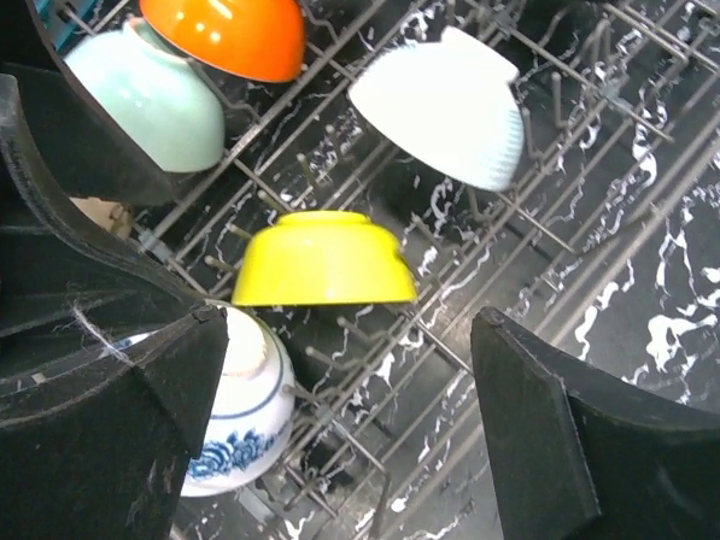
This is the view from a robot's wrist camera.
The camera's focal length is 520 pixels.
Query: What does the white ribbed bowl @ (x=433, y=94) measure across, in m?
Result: Maybe 0.094 m.
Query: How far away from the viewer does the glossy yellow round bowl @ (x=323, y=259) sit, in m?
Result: 0.281 m from the camera.
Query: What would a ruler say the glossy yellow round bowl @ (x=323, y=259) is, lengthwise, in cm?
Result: around 9.0 cm
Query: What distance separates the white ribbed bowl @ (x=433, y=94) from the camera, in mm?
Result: Depth: 274 mm.
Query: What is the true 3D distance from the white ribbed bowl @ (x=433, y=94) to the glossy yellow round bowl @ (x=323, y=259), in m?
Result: It comes to 0.104 m.
